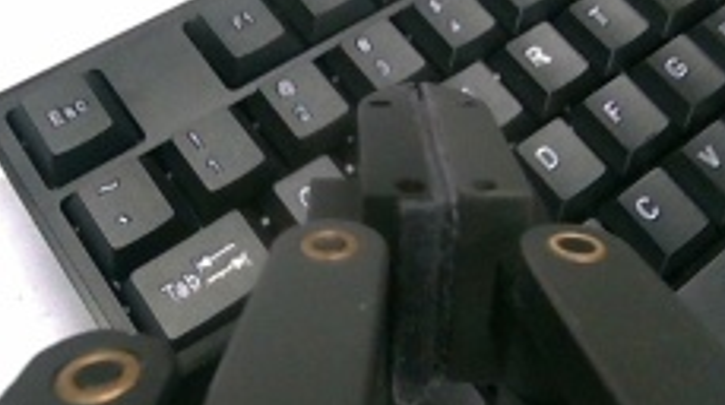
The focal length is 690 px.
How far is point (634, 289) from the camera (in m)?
0.068
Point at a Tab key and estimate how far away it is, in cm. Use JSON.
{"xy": [201, 273], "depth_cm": 11.5}
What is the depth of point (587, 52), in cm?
14.6
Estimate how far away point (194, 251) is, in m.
0.116
